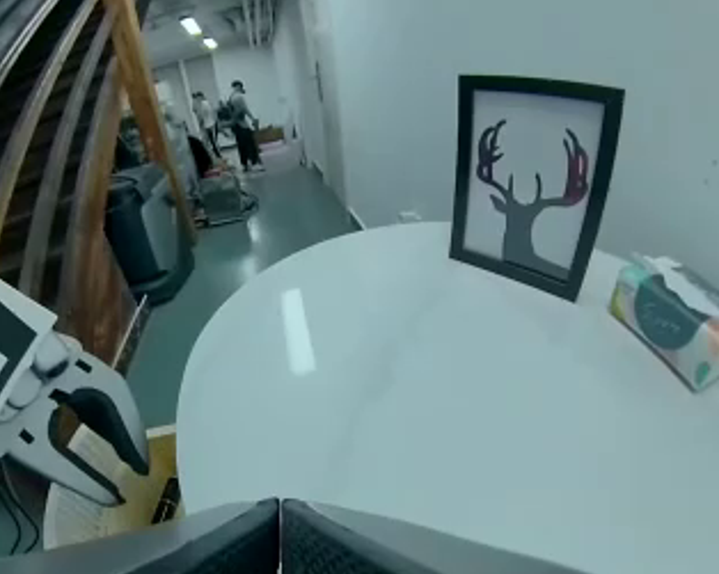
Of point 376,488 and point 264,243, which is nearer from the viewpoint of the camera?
point 376,488

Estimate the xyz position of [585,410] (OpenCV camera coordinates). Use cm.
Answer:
(17.4, 8.7, 23.7)

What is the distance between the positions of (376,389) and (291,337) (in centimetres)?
10.2

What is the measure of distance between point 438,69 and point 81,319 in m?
1.477

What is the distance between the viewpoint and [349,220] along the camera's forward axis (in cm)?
266.2

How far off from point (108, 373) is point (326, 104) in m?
2.931

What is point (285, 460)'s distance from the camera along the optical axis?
0.209m

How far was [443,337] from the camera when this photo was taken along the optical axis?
0.311 meters

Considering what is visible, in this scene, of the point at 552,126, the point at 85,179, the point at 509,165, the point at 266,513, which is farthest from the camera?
the point at 85,179

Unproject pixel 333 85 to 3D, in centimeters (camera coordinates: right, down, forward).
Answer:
(-13.8, -140.9, 228.3)

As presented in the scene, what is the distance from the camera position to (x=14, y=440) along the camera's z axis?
138 mm

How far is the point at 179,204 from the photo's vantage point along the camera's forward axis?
214.0 cm

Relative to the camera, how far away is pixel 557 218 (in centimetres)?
32.9

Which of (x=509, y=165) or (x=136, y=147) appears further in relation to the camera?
(x=136, y=147)

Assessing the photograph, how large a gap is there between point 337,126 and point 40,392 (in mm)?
2599

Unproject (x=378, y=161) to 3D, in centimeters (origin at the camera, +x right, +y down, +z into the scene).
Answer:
(10.6, -61.8, 169.5)

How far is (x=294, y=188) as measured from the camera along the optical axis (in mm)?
3496

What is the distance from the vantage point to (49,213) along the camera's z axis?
815 mm

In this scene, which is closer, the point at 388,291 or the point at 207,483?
the point at 207,483

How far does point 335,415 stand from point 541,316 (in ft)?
0.740

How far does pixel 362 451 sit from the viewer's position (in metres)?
0.216

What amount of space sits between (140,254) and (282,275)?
5.247 feet

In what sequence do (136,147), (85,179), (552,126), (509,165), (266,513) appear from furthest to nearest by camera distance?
(136,147) → (85,179) → (509,165) → (552,126) → (266,513)
